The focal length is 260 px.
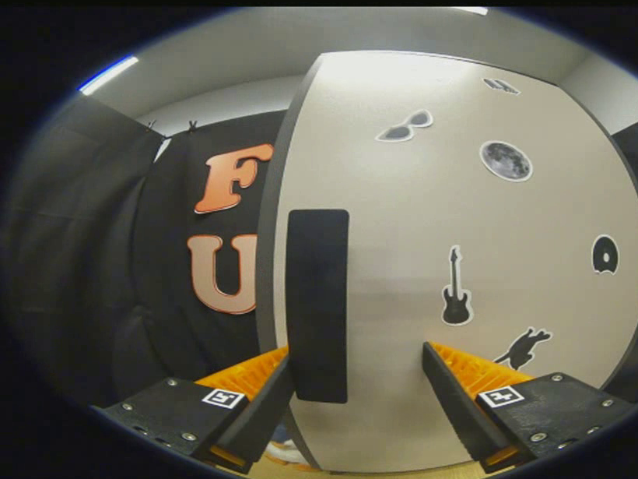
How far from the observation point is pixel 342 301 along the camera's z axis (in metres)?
0.118

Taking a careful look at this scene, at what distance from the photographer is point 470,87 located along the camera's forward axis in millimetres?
171

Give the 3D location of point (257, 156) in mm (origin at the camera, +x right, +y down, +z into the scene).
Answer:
(-210, -308, 760)

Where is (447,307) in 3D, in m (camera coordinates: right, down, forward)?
(0.084, 0.051, 0.141)

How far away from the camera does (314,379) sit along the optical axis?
0.116 meters

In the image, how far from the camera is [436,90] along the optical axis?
17.6cm

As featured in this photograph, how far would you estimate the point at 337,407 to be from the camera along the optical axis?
14.4cm

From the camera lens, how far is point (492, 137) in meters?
0.155

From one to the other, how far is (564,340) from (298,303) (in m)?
0.216

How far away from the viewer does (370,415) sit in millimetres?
138

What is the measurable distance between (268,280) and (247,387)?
0.300 ft

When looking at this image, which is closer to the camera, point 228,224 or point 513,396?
point 513,396

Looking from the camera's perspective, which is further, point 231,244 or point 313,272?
point 231,244

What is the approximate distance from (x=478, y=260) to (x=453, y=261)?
0.060 ft

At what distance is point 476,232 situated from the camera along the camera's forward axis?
0.476ft

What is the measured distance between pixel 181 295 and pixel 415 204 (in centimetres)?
91.5

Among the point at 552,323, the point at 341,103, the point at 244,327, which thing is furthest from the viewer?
the point at 244,327

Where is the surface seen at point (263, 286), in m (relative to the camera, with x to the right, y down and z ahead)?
(-0.041, 0.037, 0.172)

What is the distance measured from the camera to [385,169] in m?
0.168

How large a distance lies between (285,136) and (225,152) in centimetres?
76.9

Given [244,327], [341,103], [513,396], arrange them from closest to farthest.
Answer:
[513,396], [341,103], [244,327]

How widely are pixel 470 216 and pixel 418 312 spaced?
3.33 inches

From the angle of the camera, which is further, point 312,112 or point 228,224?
point 228,224
